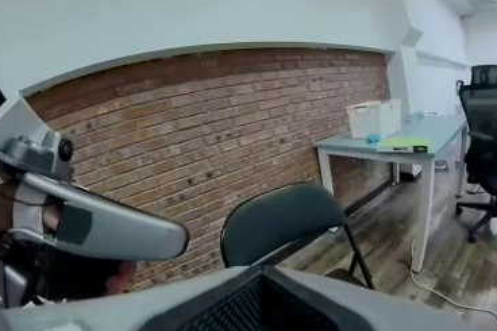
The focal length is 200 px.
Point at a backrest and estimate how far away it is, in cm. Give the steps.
Location: (266, 222)
Edges: (265, 193), (286, 243)
Span in pixels = √((286 − 265)² + (243 − 193)²) = 54 px
Real span ≈ 17.5 cm
Depth = focal length × real span ÷ span in pixels = 200 × 17.5 ÷ 54 = 64.8 cm
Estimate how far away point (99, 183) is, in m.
0.80
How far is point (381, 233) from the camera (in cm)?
140.0
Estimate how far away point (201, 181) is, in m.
1.06
